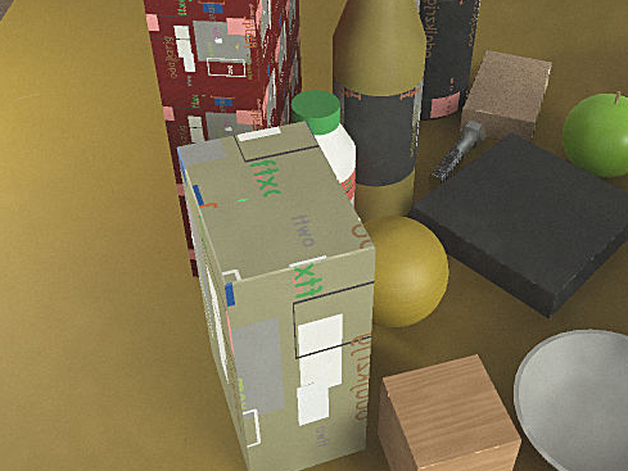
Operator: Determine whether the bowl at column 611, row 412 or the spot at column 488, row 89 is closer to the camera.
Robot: the bowl at column 611, row 412
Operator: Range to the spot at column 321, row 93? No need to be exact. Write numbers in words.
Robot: fifty centimetres
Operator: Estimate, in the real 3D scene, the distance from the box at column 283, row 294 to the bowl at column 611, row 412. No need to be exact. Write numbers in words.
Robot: twenty-four centimetres
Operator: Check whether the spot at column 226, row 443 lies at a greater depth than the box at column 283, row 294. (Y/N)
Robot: Y
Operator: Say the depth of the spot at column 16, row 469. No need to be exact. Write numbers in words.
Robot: forty-five centimetres
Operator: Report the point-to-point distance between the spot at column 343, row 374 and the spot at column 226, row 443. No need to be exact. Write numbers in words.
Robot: ten centimetres
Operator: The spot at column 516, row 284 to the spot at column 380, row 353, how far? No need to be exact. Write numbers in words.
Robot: ten centimetres
